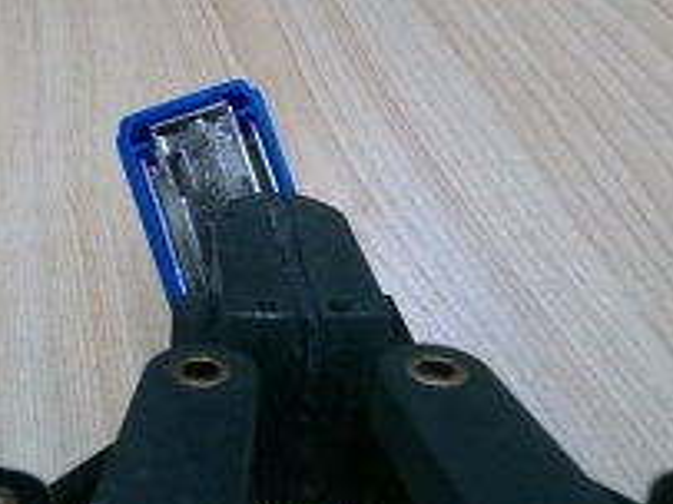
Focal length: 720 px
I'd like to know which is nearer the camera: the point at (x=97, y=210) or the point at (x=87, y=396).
The point at (x=87, y=396)
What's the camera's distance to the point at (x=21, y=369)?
18.3 cm
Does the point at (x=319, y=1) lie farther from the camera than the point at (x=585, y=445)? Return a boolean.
True
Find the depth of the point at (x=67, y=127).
23.4 cm
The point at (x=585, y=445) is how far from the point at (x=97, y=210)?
14.3 cm
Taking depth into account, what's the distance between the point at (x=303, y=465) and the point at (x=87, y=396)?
11.1 cm
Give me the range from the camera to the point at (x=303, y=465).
8.6 cm
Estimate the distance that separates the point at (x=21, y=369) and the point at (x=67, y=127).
9.0 cm
